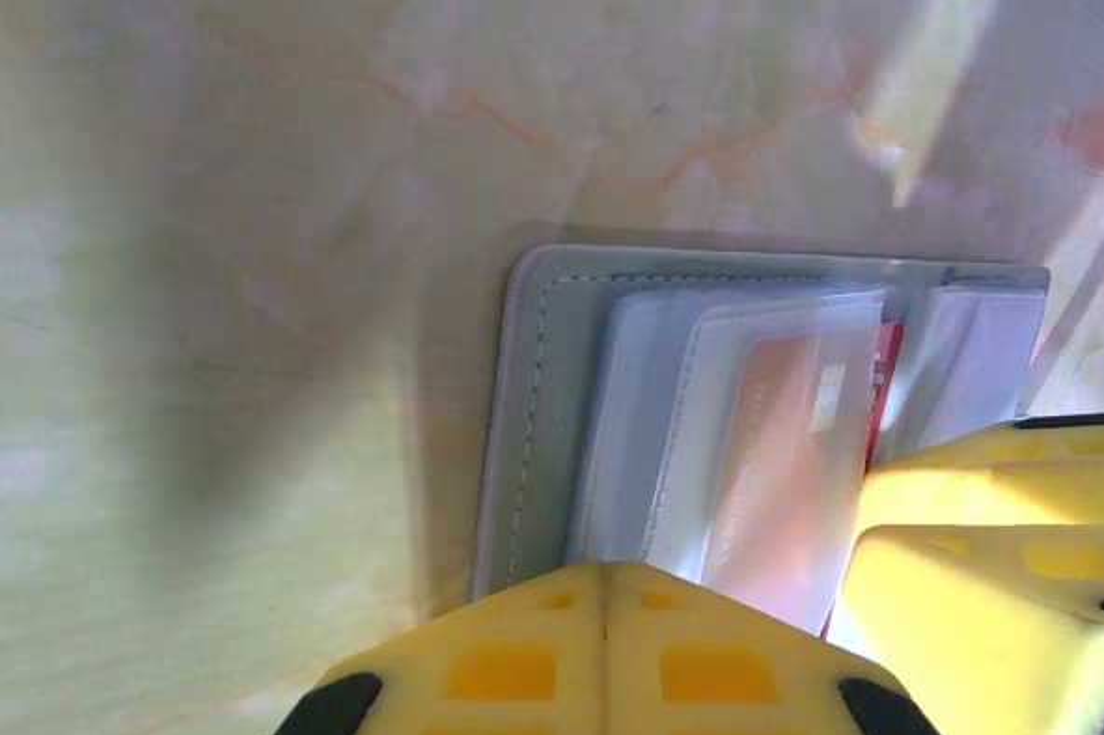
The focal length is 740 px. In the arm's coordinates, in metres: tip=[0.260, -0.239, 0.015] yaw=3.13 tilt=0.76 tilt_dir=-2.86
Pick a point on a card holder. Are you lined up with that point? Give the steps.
Card holder: pixel (543, 420)
Spot straight below the gripper: (605, 555)
Offset right in the image ≈ -0.008 m
Offset up in the image ≈ 0.021 m
Image right, in the arm's axes = (cos(yaw), sin(yaw)) = (cos(3.13), sin(3.13)) = (-1.000, 0.012)
Image up, in the arm's axes = (-sin(yaw), cos(yaw)) = (-0.012, -1.000)
Move = offset right × image right + offset up × image up = -0.008 × (-1.000, 0.012) + 0.021 × (-0.012, -1.000) = (0.008, -0.021) m
Goal = tip + move = (0.260, -0.239) + (0.008, -0.021) = (0.268, -0.260) m
Distance to move = √(0.008² + (-0.021)²) = 0.022 m
Lined up (within 0.02 m)? 0.022 ≥ 0.02, so no
